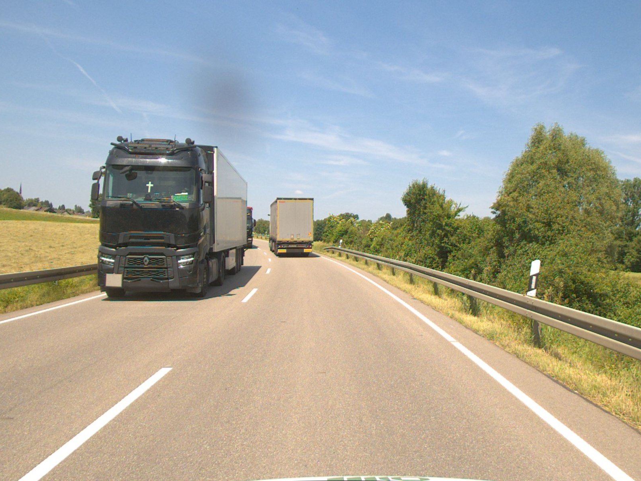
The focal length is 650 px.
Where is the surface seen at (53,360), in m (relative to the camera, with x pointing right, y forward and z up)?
(-3.34, 8.23, -1.43)

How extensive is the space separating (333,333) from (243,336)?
144cm

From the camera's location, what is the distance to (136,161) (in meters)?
17.0

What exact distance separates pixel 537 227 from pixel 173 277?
14533 mm

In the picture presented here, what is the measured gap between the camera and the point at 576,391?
21.2 ft

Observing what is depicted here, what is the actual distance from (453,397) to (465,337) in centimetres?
387

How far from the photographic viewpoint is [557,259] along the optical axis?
2098cm

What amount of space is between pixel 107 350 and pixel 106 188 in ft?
29.4

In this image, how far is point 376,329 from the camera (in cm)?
1097

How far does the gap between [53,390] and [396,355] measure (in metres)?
4.13

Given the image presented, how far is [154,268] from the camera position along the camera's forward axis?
16.8 meters

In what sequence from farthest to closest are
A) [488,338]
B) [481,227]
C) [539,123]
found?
[539,123]
[481,227]
[488,338]

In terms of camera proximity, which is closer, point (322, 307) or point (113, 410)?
point (113, 410)

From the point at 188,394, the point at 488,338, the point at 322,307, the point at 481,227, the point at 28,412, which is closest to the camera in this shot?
the point at 28,412

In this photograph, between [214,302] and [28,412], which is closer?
[28,412]

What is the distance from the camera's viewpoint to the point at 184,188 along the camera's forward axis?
18853mm

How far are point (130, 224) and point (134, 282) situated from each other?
143 cm

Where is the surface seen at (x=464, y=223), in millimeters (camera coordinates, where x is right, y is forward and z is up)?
(8150, 36341, 947)

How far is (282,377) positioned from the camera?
726 cm

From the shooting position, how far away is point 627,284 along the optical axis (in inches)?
770

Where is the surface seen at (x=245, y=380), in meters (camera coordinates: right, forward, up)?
(-0.81, 7.08, -1.46)

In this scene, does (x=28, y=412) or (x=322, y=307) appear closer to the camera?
(x=28, y=412)

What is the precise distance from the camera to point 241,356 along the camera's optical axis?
852 cm
